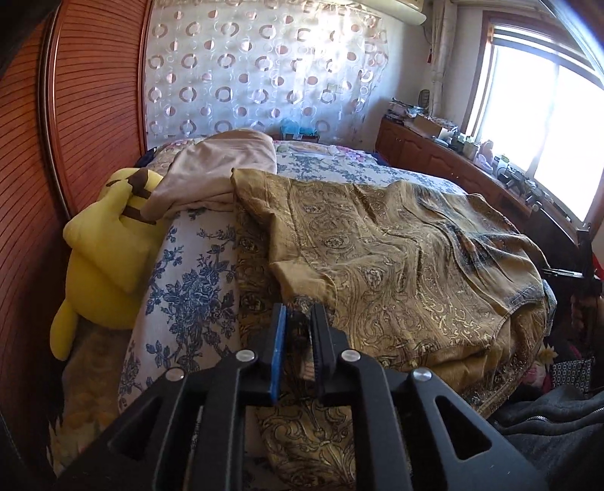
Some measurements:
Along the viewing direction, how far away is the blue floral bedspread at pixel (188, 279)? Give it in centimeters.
approx. 19.3 cm
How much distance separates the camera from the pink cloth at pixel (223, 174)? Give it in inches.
approx. 11.8 in
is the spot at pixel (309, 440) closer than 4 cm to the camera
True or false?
false
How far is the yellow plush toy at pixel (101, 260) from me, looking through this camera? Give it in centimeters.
approx. 26.2 cm
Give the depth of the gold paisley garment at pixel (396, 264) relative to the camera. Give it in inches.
approx. 8.2 in
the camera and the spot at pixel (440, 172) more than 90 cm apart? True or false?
true
